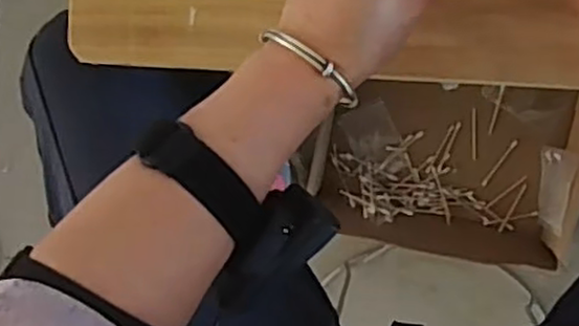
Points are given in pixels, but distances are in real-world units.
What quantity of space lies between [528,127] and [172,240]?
668 millimetres

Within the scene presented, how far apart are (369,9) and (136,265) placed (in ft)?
0.529

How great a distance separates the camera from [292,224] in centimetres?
37.7

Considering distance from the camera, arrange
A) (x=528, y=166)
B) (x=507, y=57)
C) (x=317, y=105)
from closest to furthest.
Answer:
(x=317, y=105)
(x=507, y=57)
(x=528, y=166)

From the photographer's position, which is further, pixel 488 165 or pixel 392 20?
pixel 488 165

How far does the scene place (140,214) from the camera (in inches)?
13.51

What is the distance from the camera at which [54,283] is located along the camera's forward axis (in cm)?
31.7

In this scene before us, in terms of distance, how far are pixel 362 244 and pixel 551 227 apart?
0.243 meters

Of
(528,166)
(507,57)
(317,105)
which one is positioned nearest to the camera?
(317,105)

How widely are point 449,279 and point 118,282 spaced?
701 mm

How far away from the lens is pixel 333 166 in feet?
3.131

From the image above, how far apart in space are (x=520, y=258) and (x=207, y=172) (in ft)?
2.206

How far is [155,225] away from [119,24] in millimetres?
192

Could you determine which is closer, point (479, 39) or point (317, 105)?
point (317, 105)

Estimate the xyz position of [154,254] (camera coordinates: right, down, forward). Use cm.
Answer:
(-6.1, 4.1, 34.0)

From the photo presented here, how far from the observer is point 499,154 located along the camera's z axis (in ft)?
3.018

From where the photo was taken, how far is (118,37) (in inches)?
19.15

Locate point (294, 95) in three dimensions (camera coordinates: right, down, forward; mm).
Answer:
(3, -33, 356)

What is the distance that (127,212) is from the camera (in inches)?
13.46

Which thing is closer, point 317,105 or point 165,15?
point 317,105

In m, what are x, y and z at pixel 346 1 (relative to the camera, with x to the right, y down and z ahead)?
(0.027, -0.077, 0.351)

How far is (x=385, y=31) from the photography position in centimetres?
36.2

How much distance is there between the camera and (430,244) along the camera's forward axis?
93.2 cm
